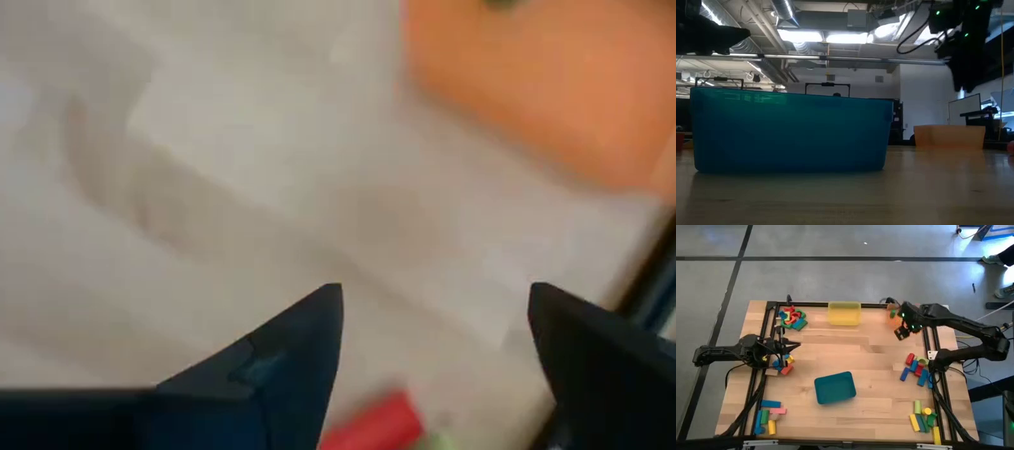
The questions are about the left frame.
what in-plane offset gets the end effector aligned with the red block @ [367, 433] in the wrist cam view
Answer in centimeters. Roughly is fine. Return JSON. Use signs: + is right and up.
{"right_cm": -3, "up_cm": -13}
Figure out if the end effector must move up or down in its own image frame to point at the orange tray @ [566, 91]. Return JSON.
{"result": "up"}
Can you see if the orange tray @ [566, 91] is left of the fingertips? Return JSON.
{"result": false}
